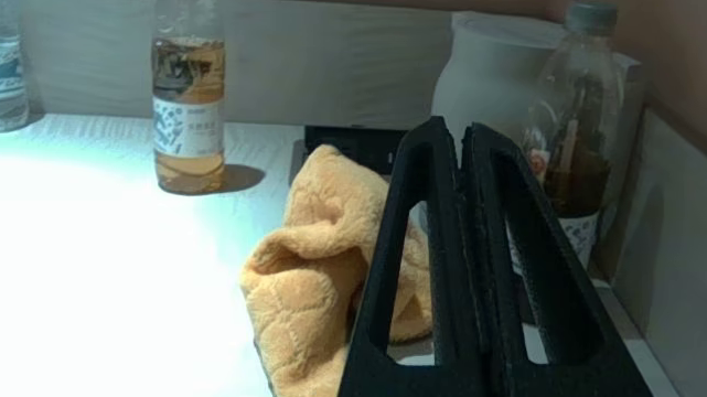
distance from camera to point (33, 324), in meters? 0.495 meters
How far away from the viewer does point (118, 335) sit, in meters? 0.489 meters
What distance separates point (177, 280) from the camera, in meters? 0.550 meters
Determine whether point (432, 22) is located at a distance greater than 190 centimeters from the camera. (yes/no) No
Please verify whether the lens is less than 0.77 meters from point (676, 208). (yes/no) Yes
